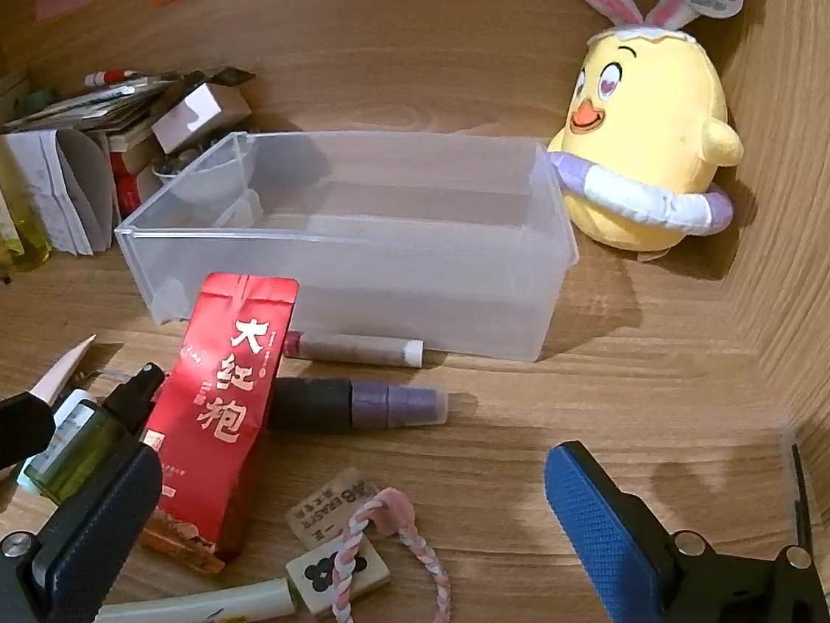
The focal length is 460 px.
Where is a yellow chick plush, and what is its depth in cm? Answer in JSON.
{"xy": [639, 148], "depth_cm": 23.5}
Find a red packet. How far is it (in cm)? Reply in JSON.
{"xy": [206, 420], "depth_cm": 18.8}
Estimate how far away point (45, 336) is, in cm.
30.4
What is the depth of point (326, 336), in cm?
25.6
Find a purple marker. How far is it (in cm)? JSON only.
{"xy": [300, 403], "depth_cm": 21.1}
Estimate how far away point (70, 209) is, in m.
0.35
